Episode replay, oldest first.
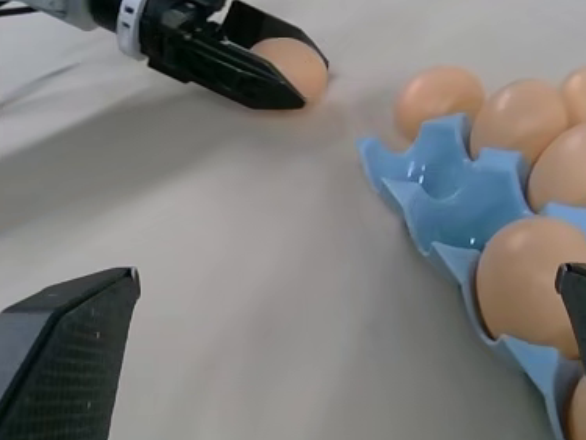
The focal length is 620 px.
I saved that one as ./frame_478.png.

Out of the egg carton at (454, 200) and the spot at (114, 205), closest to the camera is the egg carton at (454, 200).
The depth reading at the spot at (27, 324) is 7cm.
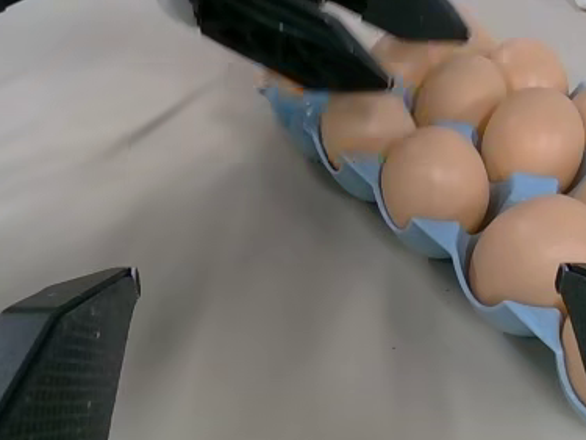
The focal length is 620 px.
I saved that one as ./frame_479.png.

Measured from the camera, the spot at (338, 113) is 27cm away.
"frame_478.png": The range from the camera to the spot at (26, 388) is 6cm.
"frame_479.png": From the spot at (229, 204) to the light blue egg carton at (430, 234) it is 11cm.
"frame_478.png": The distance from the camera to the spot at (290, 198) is 32cm.
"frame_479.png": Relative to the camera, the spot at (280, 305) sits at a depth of 25cm.
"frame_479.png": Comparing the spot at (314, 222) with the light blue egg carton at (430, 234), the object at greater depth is the spot at (314, 222).
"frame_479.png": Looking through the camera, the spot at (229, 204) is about 30cm away.
